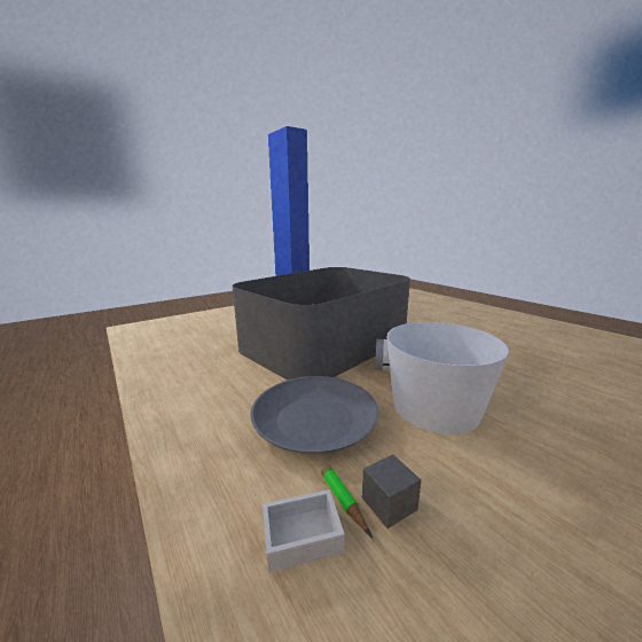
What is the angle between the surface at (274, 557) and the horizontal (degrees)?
About 89 degrees.

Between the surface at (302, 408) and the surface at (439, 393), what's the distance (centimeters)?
About 22.6 centimetres.

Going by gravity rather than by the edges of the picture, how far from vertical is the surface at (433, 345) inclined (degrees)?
About 9 degrees.

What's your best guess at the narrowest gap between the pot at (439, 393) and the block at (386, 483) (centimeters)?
About 11.6 centimetres.

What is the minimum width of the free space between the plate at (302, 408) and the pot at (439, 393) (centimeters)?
About 3.5 centimetres.

